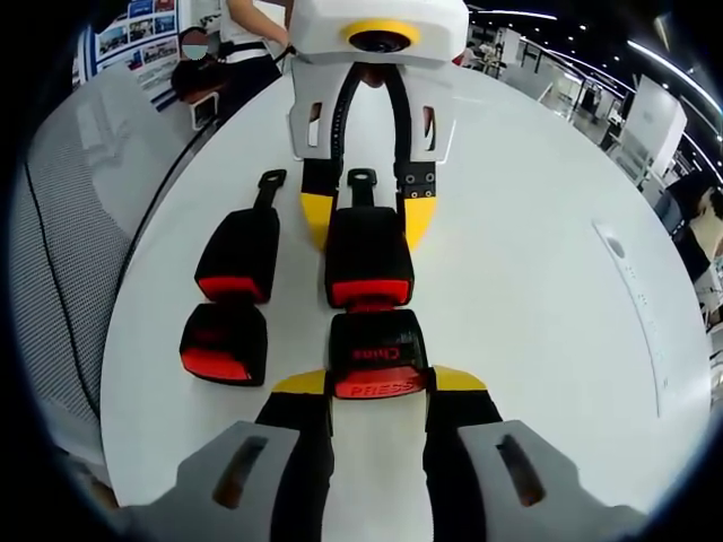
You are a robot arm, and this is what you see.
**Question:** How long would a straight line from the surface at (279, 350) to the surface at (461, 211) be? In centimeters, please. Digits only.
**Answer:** 19.8

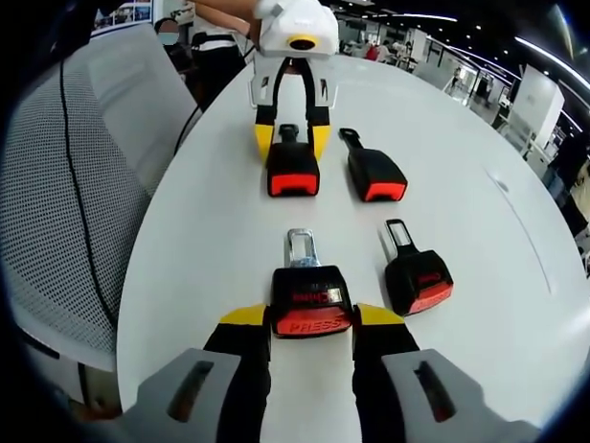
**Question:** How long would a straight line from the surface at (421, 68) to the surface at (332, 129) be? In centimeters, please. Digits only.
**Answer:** 161.2

